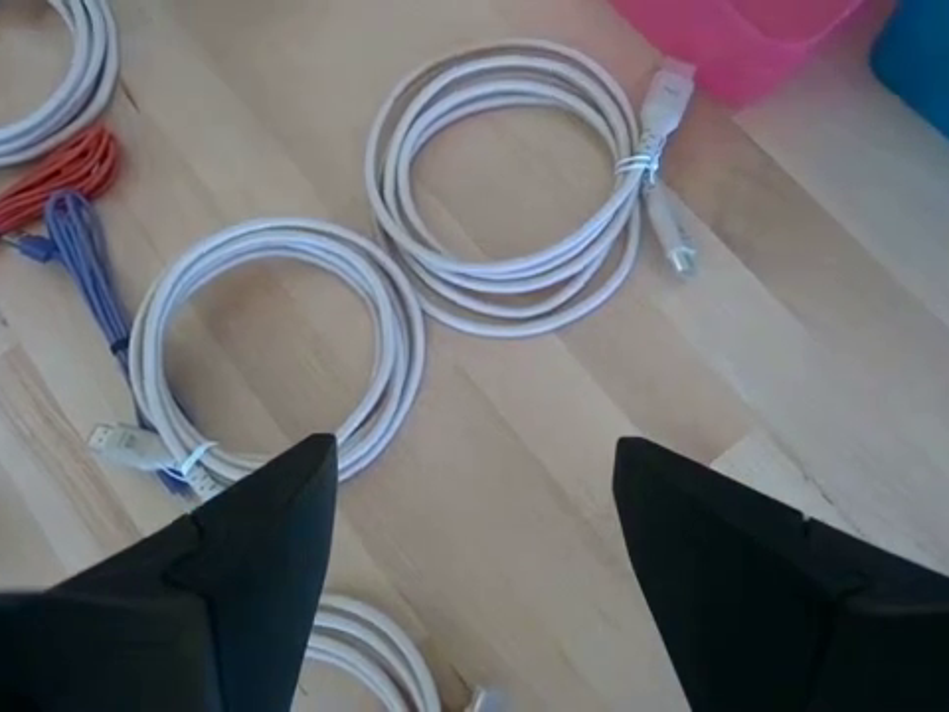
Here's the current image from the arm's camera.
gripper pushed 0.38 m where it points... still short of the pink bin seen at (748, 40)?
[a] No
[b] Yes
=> [a]
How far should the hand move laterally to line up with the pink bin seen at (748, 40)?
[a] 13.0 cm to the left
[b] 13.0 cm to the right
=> [b]
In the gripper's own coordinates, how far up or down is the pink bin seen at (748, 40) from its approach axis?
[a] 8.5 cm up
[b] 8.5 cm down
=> [a]
